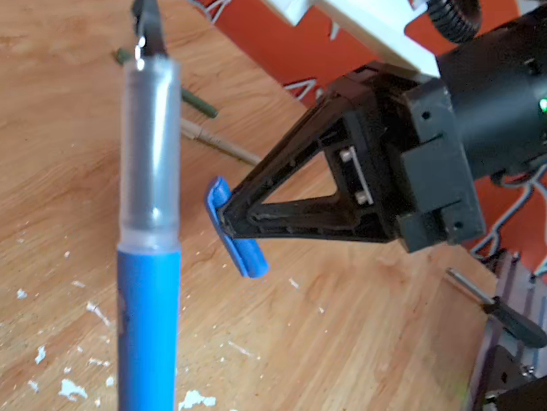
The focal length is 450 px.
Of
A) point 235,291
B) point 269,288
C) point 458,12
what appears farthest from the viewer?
point 269,288

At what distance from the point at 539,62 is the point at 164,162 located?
7.52 inches

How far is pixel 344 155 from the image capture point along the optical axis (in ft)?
0.743

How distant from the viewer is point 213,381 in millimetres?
329

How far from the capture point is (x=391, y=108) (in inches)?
8.36

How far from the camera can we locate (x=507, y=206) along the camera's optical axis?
29.00 inches

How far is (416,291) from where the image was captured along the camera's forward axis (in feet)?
1.818

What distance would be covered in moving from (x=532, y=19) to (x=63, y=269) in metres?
0.294

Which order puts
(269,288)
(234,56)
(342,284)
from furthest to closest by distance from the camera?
(234,56) → (342,284) → (269,288)

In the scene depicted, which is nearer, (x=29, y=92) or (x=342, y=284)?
(x=29, y=92)

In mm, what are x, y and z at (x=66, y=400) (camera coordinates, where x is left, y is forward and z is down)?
(130, 255, 116)

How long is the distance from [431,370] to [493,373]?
3.34 inches

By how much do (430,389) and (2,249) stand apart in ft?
1.314

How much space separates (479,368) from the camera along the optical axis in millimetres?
526

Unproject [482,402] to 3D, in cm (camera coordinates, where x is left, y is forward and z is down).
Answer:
(-19.0, 48.9, 17.8)

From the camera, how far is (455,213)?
20.8 cm

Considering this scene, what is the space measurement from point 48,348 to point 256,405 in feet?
0.529

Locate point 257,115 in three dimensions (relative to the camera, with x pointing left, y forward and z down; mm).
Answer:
(27, 616, -109)

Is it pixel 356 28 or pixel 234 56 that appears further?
pixel 234 56

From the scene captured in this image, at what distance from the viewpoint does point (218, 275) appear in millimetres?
399

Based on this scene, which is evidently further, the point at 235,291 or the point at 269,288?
the point at 269,288

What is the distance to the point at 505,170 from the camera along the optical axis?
244 millimetres
